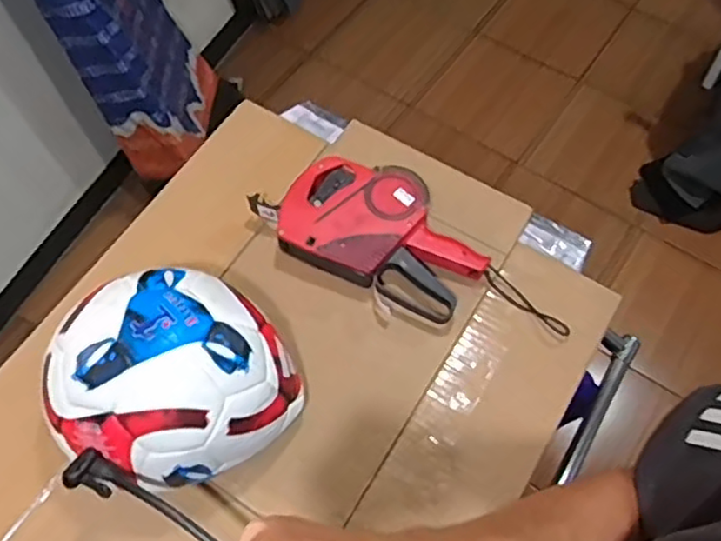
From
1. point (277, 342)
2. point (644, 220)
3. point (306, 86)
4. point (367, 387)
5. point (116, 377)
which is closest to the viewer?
point (116, 377)

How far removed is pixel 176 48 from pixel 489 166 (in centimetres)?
103.8

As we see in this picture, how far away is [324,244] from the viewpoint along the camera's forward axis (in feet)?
2.239

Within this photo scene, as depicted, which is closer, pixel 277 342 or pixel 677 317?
pixel 277 342

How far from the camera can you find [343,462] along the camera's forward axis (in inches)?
25.50

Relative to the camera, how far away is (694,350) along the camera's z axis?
6.591 feet

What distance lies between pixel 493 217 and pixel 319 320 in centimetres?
23.2

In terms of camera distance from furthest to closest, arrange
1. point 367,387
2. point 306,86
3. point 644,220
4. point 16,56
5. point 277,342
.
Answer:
point 306,86 > point 644,220 > point 16,56 > point 367,387 > point 277,342

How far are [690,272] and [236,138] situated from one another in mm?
1653

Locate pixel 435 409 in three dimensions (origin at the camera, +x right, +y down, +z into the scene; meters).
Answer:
(0.076, 0.140, 0.660)

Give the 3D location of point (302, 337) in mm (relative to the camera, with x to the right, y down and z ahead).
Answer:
(-61, 70, 698)

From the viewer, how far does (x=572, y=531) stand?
38.7 centimetres

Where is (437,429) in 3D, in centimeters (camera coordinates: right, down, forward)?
(7.7, 15.8, 64.8)

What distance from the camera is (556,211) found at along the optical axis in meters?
2.135

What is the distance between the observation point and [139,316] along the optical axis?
555 mm

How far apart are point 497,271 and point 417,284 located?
9.4cm

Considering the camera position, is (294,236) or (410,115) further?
(410,115)

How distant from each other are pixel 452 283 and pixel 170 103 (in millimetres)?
1305

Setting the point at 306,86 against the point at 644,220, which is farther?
the point at 306,86

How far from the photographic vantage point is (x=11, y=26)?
67.62 inches

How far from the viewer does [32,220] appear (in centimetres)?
191.1

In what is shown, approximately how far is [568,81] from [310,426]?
1841 mm

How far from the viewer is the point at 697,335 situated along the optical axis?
1996 mm
